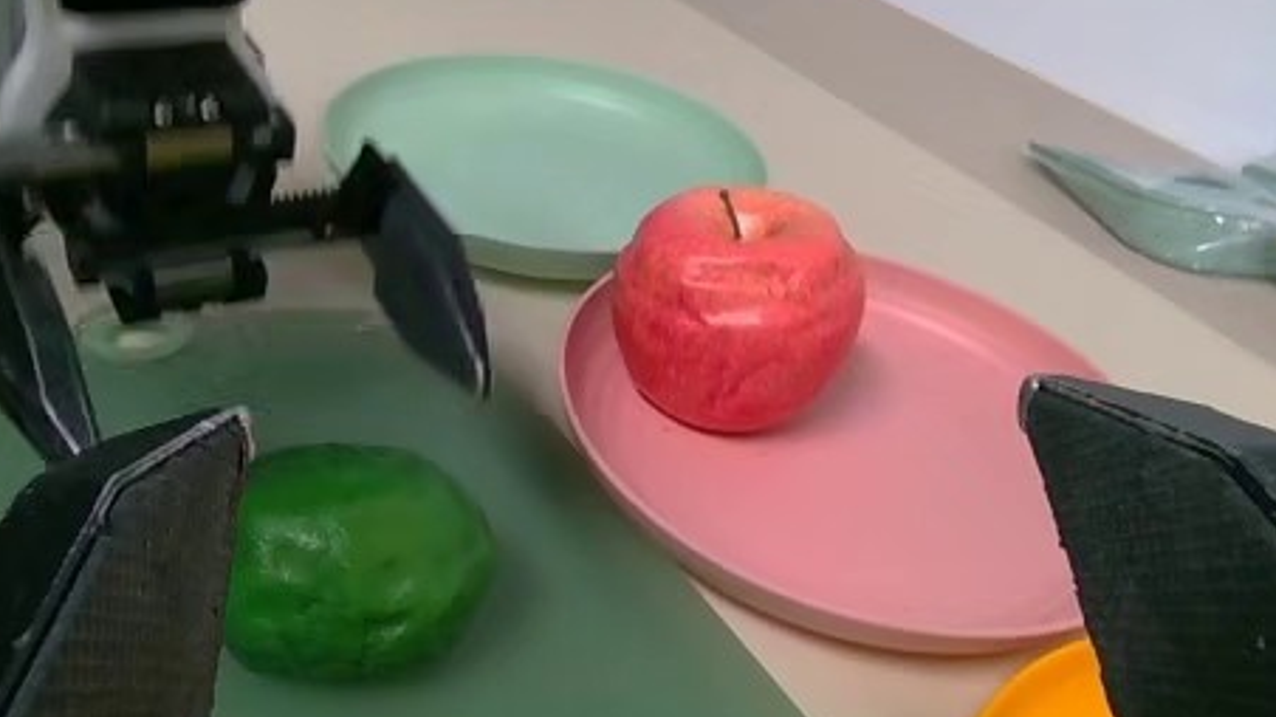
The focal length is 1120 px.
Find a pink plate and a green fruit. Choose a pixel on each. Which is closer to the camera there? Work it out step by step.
Pink plate: pixel (885, 523), depth ≈ 32.3 cm
Green fruit: pixel (362, 554), depth ≈ 23.3 cm
Compare the depths: 23.3 < 32.3
Closer to the camera: green fruit
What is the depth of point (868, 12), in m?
0.795
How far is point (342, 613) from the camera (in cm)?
23.2
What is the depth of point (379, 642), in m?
0.236
